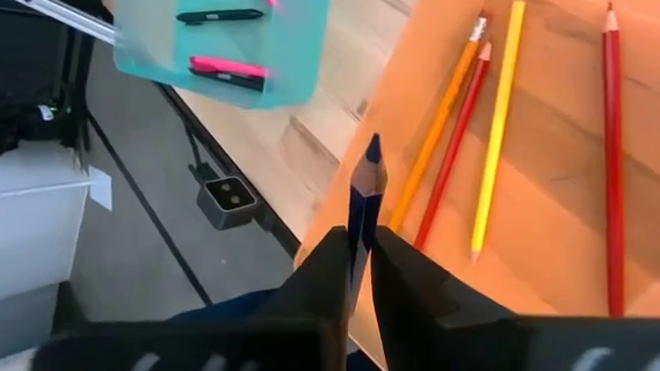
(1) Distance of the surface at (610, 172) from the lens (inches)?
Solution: Depth: 8.4 inches.
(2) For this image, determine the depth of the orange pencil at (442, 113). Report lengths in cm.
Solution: It's roughly 26.7 centimeters from the lens.
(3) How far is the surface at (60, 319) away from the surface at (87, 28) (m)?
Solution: approx 4.379 meters
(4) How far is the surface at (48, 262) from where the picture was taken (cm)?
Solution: Depth: 321.5 centimeters.
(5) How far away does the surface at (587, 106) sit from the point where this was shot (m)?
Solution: That's 0.218 meters.
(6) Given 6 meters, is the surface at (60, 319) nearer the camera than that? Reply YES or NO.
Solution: YES
